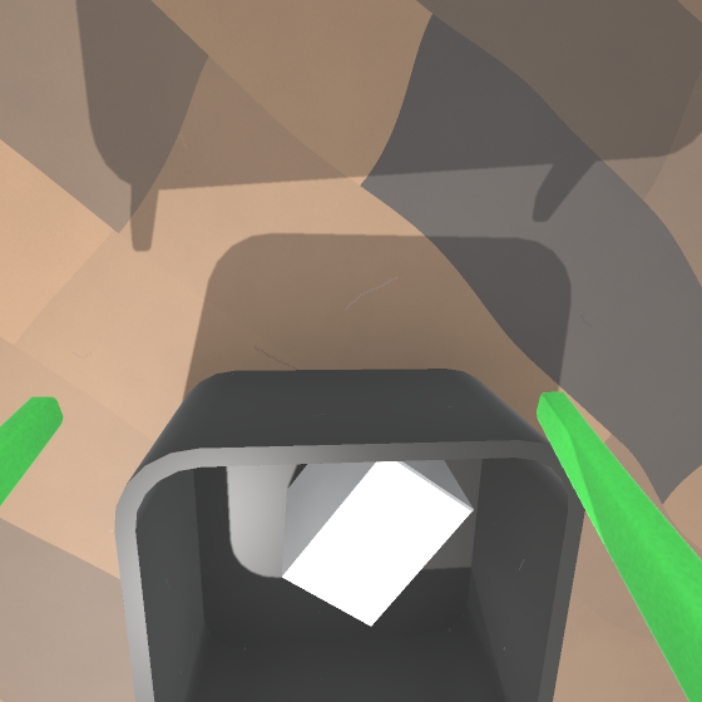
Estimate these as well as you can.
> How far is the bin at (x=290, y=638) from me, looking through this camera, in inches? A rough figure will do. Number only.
7
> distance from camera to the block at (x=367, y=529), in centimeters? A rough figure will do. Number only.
12
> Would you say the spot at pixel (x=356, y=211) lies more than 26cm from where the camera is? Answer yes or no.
No
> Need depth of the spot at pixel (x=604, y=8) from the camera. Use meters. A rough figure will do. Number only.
0.14
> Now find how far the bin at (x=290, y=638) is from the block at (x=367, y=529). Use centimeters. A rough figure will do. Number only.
9
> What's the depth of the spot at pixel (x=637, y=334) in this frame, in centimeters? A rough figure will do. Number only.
17
